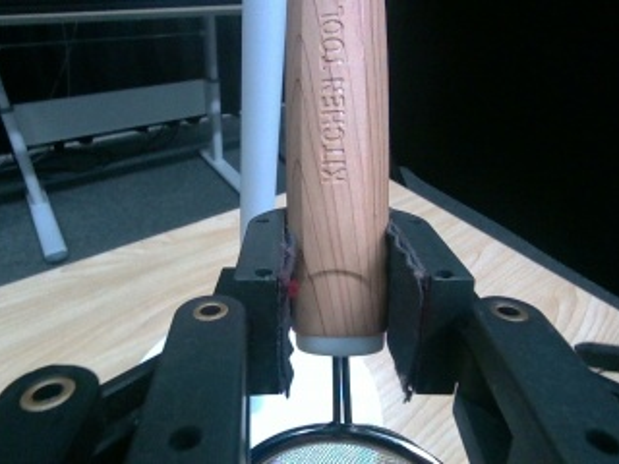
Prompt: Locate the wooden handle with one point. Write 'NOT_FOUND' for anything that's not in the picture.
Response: (337,174)

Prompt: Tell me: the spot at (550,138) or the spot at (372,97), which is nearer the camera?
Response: spot at (372,97)

